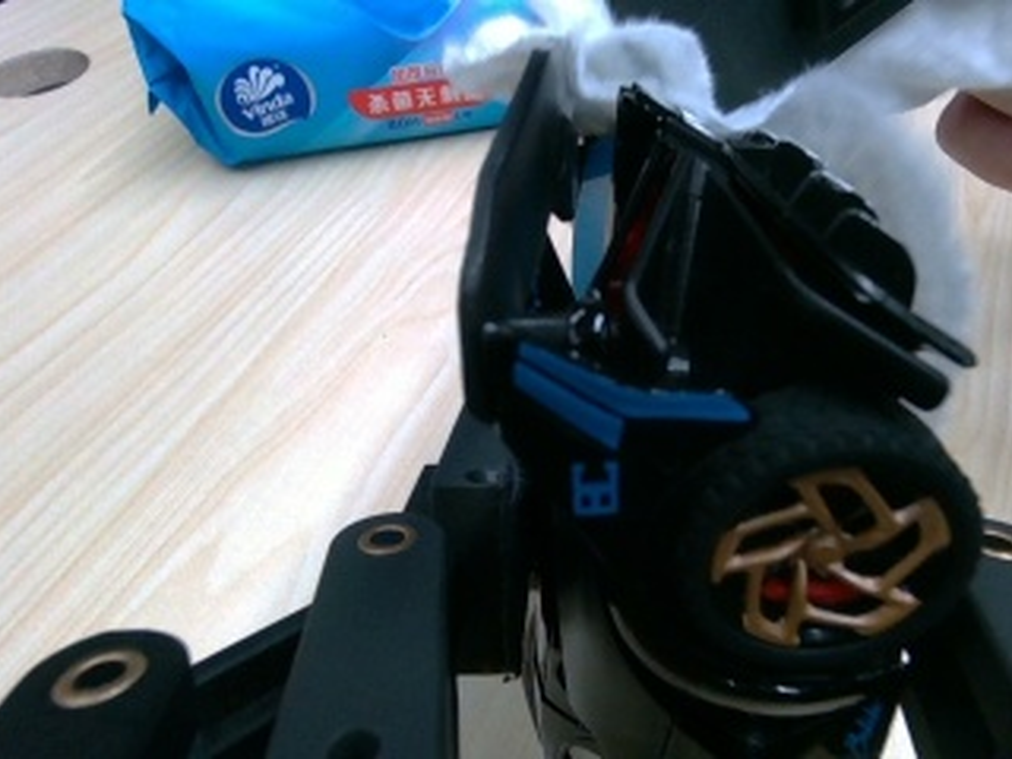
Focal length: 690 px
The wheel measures 2.9 centimeters across.
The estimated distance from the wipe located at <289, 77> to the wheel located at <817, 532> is 27.6 centimeters.
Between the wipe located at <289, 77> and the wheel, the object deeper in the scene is the wipe.
